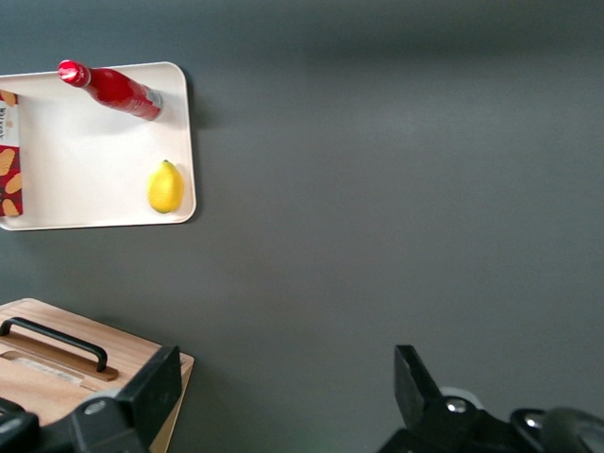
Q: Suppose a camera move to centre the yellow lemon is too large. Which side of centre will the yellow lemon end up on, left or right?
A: right
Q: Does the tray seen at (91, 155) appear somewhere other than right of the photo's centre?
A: yes
